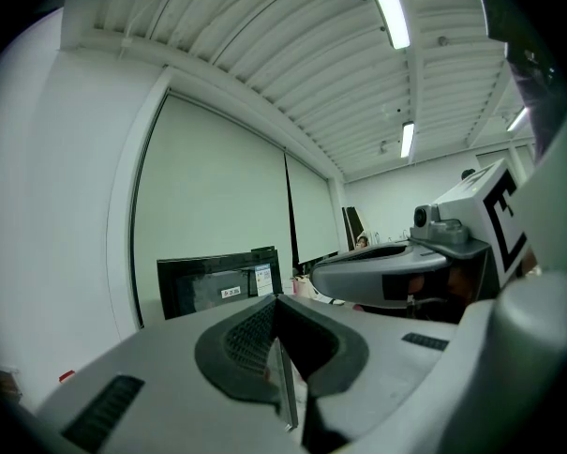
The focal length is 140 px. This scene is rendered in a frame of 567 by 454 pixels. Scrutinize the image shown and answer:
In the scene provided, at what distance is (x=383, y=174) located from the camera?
370.9 cm

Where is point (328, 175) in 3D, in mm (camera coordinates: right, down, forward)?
(1186, -1339, 3516)

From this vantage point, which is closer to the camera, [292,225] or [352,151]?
[292,225]

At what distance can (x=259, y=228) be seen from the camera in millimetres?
1516

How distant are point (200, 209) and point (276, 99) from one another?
6.013 ft

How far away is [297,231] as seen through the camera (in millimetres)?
2098

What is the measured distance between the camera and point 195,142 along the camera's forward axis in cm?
105.2

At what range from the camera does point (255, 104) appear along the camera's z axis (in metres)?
1.435

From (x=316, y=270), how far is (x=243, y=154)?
1725 millimetres

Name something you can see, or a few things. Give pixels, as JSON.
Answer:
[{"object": "fridge", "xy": [219, 282]}]

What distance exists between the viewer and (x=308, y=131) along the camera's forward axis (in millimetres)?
2301

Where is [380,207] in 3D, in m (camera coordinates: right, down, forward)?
(2.892, -0.566, 3.737)

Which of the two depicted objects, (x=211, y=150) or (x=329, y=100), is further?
(x=329, y=100)

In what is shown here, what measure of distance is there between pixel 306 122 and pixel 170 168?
2.200 meters

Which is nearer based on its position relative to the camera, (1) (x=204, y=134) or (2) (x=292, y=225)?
(1) (x=204, y=134)

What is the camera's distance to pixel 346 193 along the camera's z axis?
170.69 inches

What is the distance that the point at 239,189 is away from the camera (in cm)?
139.1

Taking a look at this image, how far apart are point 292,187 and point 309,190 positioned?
59.1cm
